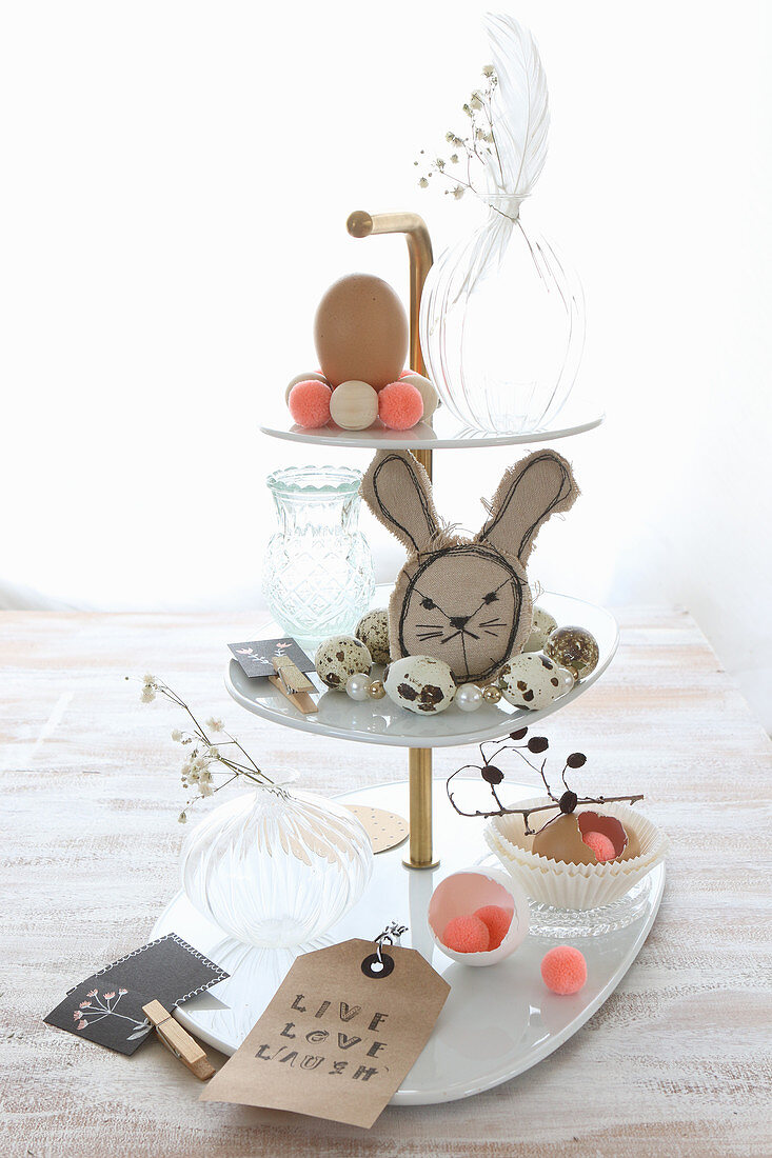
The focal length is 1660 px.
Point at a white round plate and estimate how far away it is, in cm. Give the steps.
Pixel: (475, 1002)
Edges: (156, 936), (621, 974)
Size in the image = sqrt((621 - 156)**2 + (974 - 936)**2) = 467 px
Real size ~ 22.1 cm
Distance = focal length * real size / size in the image = 1660 * 22.1 / 467 = 78.6 cm
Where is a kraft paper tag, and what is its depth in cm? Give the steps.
Pixel: (336, 1034)
Edges: (202, 1099), (434, 972)
Size in the image = sqrt((434 - 202)**2 + (1099 - 972)**2) = 264 px
Real size ~ 11.9 cm
Distance = focal length * real size / size in the image = 1660 * 11.9 / 264 = 74.8 cm
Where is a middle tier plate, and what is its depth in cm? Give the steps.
Pixel: (410, 724)
Edges: (242, 706), (608, 664)
Size in the image = sqrt((608 - 242)**2 + (706 - 664)**2) = 368 px
Real size ~ 16.9 cm
Distance = focal length * real size / size in the image = 1660 * 16.9 / 368 = 76.2 cm
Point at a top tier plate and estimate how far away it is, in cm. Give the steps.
Pixel: (431, 435)
Edges: (264, 432), (598, 425)
Size in the image = sqrt((598 - 264)**2 + (432 - 425)**2) = 334 px
Real size ~ 15.0 cm
Distance = focal length * real size / size in the image = 1660 * 15.0 / 334 = 74.6 cm
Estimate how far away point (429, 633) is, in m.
0.784
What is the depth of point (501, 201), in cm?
75.0
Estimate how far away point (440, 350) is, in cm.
76.4
